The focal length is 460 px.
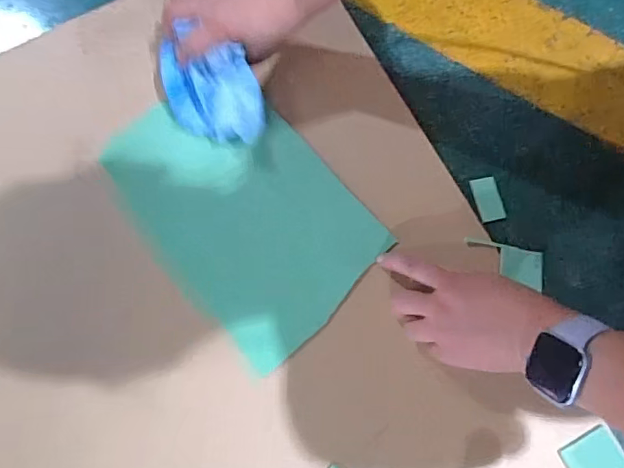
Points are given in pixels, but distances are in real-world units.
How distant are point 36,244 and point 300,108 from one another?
11.41 inches

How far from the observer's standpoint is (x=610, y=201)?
46.3 cm

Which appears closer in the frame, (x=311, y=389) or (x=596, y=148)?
(x=311, y=389)

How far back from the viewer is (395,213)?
0.454 metres

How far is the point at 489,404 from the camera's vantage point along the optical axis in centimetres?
41.9

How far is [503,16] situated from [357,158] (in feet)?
0.769

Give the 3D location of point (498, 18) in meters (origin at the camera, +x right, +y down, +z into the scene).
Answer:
(0.203, -0.235, 0.506)

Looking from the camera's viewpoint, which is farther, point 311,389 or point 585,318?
point 311,389

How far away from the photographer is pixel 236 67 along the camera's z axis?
43.4 cm

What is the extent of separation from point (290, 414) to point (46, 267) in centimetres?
27.0

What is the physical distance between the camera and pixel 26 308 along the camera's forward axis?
1.430 ft

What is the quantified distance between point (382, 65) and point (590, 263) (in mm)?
285

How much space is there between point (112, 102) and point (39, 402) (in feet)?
0.959

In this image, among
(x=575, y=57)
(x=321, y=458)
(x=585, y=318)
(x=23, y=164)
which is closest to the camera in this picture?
(x=585, y=318)

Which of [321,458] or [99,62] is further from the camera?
[99,62]

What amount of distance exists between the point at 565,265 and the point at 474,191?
0.111m

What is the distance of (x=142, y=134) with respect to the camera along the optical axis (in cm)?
46.1

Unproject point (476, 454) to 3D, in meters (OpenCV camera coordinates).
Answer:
(0.145, 0.195, 0.410)

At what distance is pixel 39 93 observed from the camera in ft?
1.515

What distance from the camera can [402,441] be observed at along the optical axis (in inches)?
16.16

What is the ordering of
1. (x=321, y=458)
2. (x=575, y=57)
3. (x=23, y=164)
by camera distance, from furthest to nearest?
(x=575, y=57)
(x=23, y=164)
(x=321, y=458)

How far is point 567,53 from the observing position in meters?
0.496

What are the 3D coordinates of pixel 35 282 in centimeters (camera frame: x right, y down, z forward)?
(-26.3, 4.6, 44.2)
